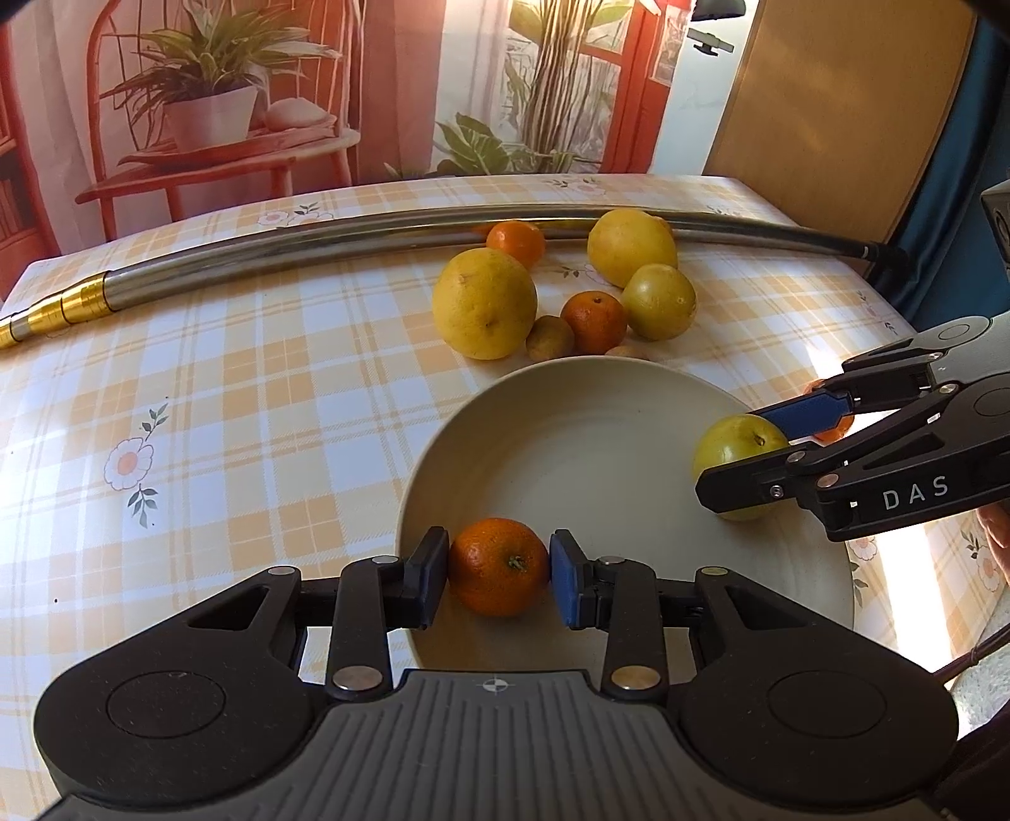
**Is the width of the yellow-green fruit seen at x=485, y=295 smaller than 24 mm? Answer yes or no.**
No.

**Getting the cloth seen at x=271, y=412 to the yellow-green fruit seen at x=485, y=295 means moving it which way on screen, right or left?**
Right.

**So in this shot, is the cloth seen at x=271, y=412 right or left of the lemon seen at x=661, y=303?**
Left.

